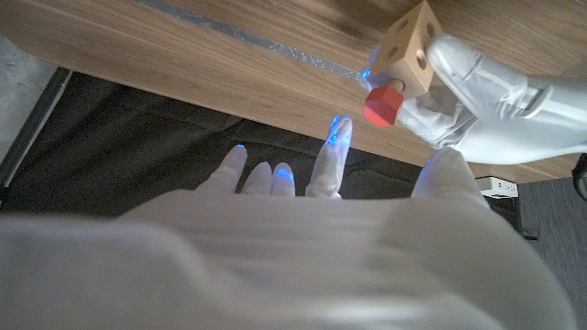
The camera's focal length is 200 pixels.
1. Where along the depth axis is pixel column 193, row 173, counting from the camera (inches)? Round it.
The camera is 20 inches from pixel column 193, row 173.
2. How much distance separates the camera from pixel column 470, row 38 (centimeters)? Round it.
Estimated at 28 centimeters.
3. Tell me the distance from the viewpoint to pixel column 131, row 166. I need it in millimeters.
Roughly 471 millimeters.
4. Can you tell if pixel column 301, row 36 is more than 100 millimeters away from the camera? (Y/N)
Y
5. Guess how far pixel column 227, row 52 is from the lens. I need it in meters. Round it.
That's 0.35 meters.
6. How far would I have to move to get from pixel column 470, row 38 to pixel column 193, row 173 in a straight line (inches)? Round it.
I get 22 inches.
